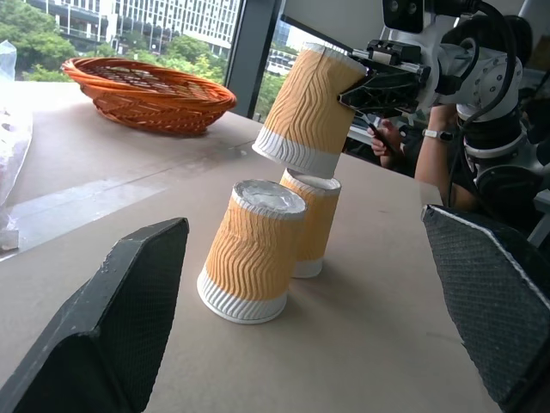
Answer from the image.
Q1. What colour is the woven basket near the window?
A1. Orange-brown

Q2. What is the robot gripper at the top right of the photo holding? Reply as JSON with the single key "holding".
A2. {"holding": "paper cup"}

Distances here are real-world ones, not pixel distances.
Q3. Please compute the straight-line distance between the point at (374, 269) and the point at (329, 112). Roughly is fine. Don't use digits.
A3. Eighteen centimetres

Q4. Tell me by how much the point at (329, 112) is farther from the camera than the point at (514, 305). Roughly is fine. Don't use digits.
A4. Nineteen centimetres

Q5. how far away is the point at (514, 305) from the held cup near (310, 108)
Roughly is fine. Don't use digits.
A5. Twenty-one centimetres

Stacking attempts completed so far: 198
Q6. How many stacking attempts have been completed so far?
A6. So far, 198 stacking attempts have been completed.

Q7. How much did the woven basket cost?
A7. I can't tell the basket's price from the photo.

